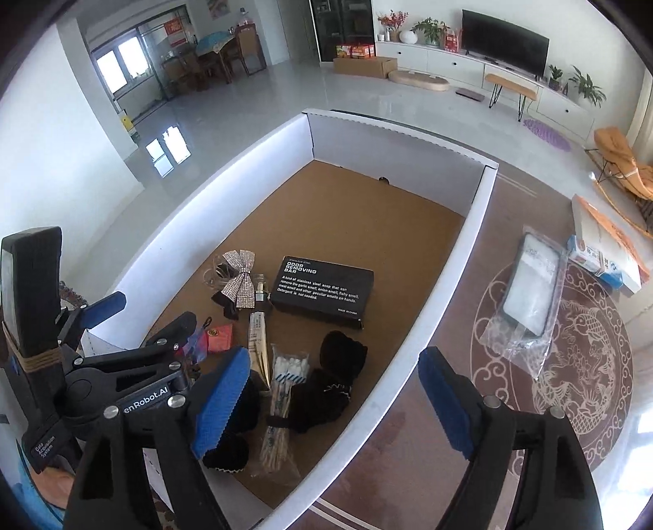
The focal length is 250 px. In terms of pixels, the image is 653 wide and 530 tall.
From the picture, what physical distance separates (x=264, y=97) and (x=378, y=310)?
282.3cm

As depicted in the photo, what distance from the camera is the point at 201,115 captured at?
241.9 centimetres

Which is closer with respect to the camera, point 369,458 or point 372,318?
point 369,458

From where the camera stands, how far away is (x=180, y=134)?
7.273ft

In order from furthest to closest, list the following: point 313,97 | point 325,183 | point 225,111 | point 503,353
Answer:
1. point 225,111
2. point 313,97
3. point 325,183
4. point 503,353

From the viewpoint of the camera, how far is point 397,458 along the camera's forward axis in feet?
0.622

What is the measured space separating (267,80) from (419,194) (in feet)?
11.370

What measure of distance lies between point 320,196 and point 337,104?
1.951 meters

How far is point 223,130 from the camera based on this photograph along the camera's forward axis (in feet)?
6.476

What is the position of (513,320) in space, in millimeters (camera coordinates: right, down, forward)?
(222, 62, 236)

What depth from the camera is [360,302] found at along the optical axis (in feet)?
0.847

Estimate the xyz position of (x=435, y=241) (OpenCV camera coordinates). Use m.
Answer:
(0.148, -0.033, 0.322)

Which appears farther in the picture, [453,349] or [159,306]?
[159,306]

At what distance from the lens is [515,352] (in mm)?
220

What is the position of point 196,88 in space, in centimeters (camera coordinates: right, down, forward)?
(-222.9, -308.2, 316.6)

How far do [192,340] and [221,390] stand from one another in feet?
0.719

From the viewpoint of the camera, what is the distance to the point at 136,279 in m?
0.265

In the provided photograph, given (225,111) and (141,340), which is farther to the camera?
(225,111)

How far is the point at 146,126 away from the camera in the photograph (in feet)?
9.469

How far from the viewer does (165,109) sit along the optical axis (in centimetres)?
314.7

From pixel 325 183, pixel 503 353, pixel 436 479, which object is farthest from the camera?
pixel 325 183

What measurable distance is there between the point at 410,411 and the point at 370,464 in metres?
0.069

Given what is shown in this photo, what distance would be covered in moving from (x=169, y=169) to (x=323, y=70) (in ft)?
7.282
